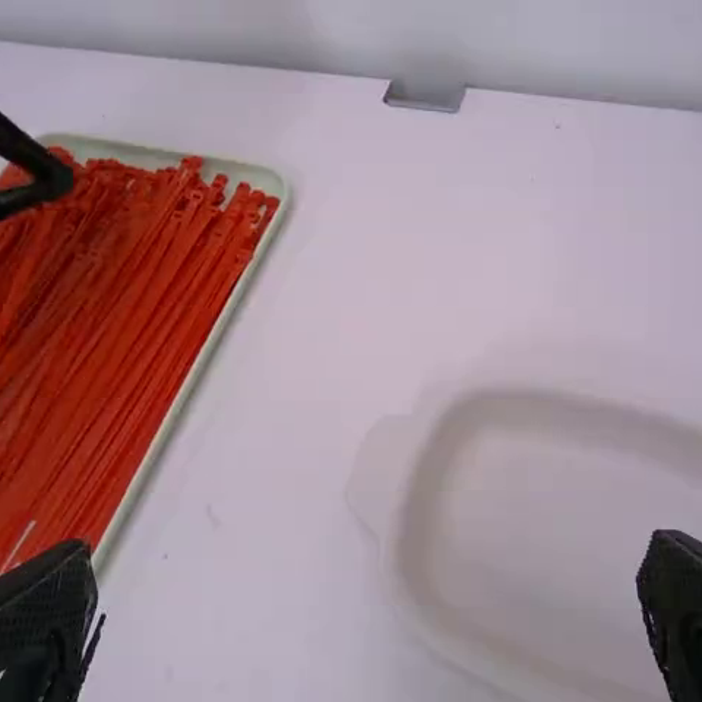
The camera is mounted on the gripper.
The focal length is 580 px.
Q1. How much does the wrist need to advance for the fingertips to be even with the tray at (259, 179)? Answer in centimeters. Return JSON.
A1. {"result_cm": 39}

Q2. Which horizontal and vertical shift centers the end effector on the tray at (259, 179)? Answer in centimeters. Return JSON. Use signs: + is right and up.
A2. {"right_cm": -9, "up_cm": 0}

